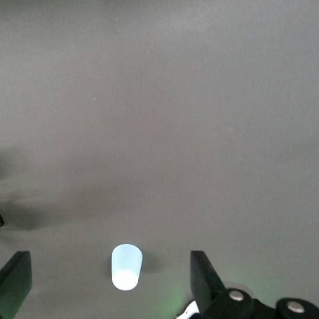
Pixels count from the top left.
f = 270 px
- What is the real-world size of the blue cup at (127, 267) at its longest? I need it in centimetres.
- 10.7 cm
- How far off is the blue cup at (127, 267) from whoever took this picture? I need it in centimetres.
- 58.8 cm
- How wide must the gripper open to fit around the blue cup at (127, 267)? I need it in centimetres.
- 6.9 cm
